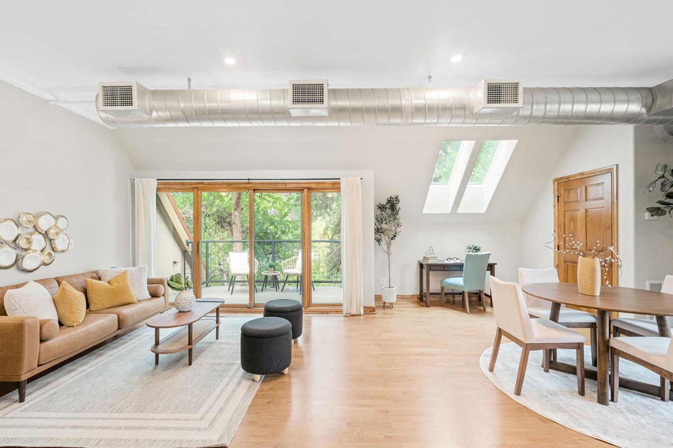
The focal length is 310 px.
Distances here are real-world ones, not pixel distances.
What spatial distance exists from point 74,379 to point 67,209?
2.24 metres

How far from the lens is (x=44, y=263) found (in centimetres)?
354

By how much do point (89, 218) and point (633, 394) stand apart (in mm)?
6405

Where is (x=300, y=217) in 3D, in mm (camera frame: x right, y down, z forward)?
(-623, -110, 5335)

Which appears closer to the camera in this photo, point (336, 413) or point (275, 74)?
point (336, 413)

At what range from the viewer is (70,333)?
290 cm

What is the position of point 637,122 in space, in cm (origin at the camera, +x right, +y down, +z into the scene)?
(311, -105, 333)

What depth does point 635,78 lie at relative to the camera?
3.47 meters

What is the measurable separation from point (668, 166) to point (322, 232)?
4494mm

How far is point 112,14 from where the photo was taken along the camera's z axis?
2218 millimetres

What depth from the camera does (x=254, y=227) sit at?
17.4ft

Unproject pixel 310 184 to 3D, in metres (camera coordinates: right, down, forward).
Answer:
(-0.44, -0.66, 5.26)

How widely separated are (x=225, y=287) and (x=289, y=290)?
111 cm

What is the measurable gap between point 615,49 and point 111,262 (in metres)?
6.64

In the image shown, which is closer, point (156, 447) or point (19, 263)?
point (156, 447)

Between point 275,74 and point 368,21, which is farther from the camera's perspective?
point 275,74

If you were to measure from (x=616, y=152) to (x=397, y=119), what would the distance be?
3204 mm

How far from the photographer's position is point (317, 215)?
535cm

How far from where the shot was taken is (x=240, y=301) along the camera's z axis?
5296 millimetres

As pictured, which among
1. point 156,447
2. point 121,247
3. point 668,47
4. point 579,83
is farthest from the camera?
point 121,247

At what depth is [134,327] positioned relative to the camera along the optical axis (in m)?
4.31

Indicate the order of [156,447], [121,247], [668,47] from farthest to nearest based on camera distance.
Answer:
[121,247]
[668,47]
[156,447]

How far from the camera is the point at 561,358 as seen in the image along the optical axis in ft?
11.4
